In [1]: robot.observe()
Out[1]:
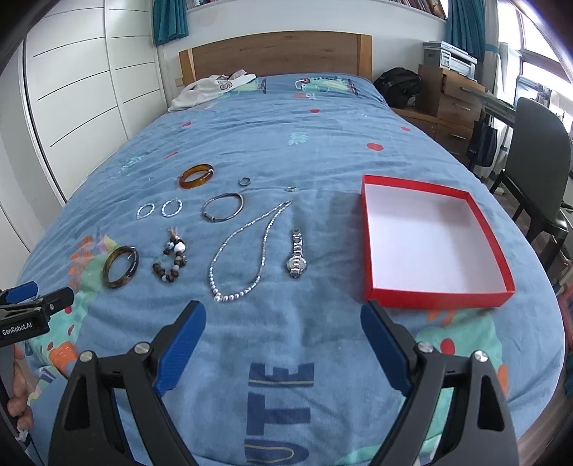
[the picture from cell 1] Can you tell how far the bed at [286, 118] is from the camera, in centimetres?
67 centimeters
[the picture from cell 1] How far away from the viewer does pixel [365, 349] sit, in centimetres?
18 centimeters
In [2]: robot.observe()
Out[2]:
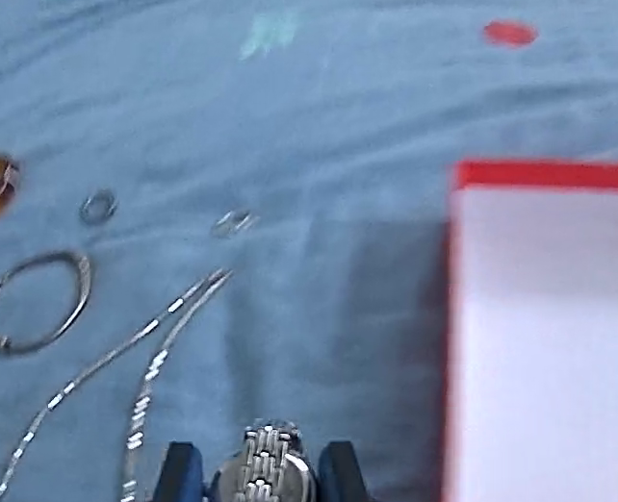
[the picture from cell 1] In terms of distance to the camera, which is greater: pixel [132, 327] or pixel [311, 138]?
Pixel [311, 138]
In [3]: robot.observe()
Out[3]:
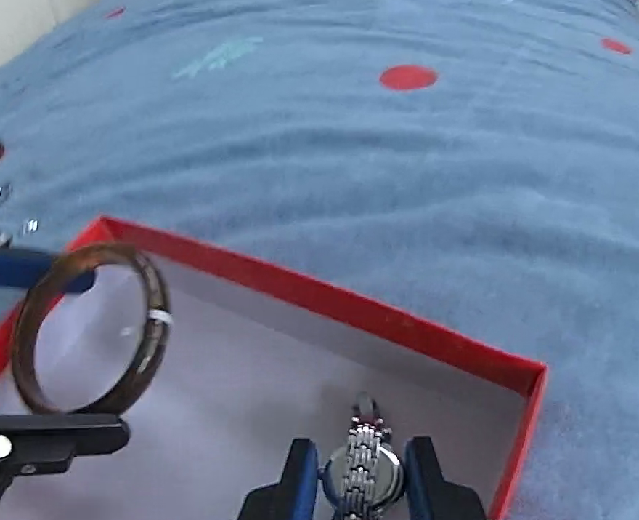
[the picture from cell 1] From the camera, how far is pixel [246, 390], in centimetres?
17 centimeters
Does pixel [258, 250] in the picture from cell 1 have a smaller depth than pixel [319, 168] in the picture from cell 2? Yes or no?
Yes
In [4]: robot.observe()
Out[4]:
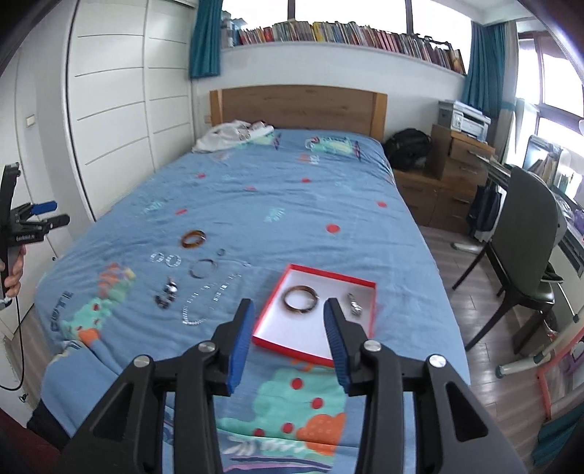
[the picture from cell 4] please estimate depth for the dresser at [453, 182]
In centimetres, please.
137 centimeters
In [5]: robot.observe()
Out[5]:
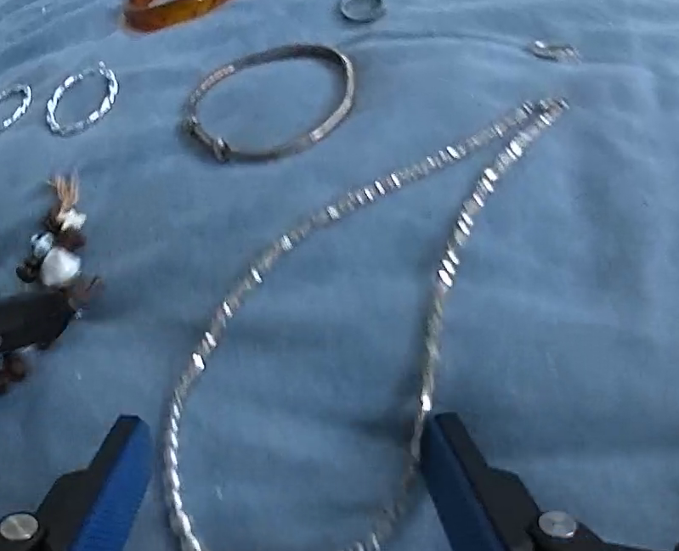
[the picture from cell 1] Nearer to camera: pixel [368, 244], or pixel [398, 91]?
Pixel [368, 244]
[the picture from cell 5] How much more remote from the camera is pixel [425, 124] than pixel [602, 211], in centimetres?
3 centimeters
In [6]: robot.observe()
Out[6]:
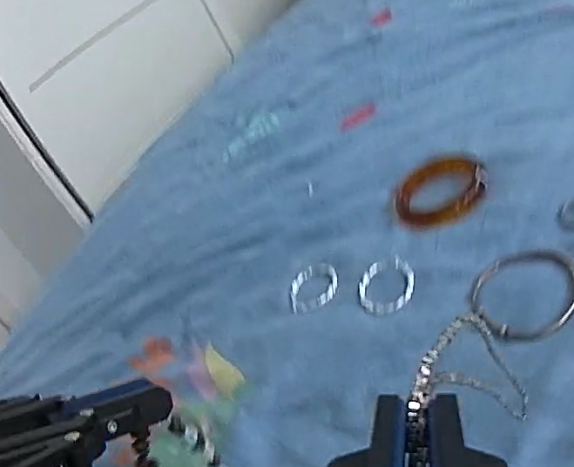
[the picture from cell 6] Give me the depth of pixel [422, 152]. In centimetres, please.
47 centimeters
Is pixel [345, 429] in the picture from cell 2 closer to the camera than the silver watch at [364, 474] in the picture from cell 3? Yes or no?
No
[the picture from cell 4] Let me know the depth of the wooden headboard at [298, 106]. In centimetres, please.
162 centimeters
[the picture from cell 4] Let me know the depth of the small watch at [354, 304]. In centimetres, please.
45 centimeters
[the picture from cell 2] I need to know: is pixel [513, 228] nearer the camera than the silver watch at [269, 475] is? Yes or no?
No
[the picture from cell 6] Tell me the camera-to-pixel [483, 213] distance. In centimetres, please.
37 centimeters
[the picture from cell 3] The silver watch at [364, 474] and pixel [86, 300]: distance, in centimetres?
16 centimeters
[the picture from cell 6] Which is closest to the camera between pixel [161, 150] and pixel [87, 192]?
Pixel [161, 150]
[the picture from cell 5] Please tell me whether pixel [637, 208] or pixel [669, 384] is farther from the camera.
Pixel [637, 208]
